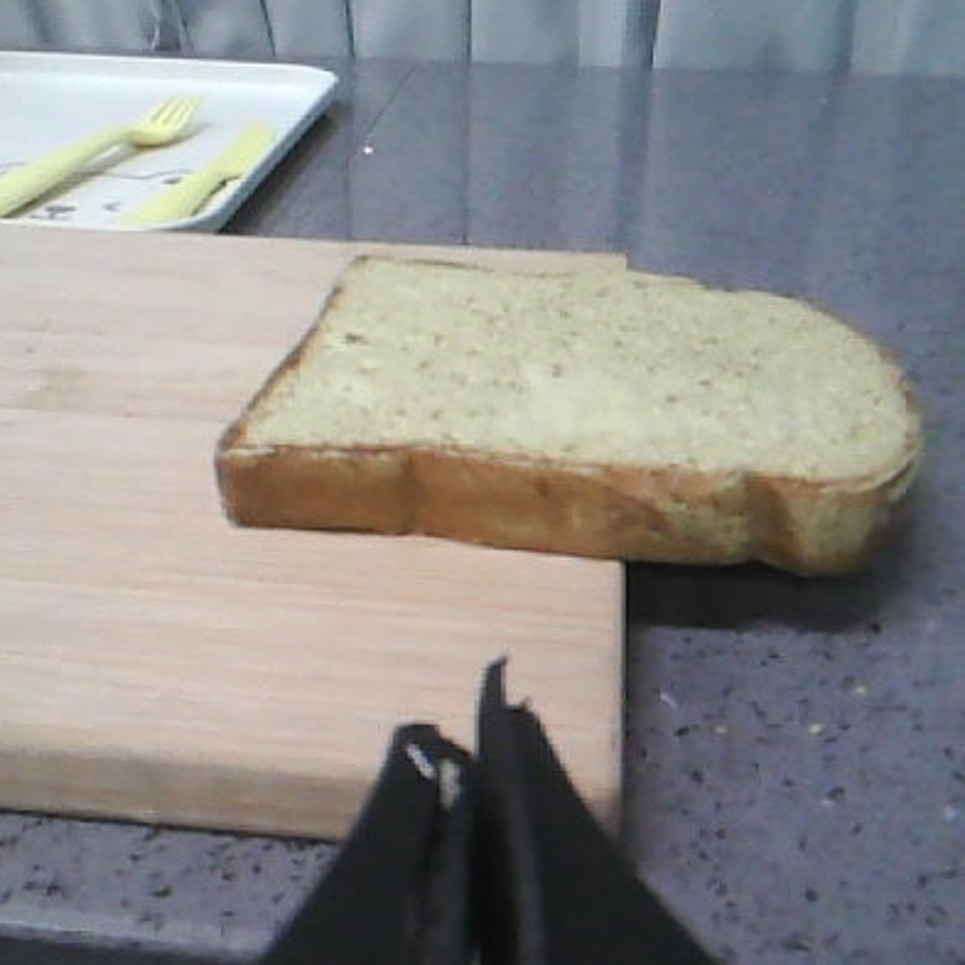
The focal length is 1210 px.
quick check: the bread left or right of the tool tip Right
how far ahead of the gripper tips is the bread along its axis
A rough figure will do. 149 mm
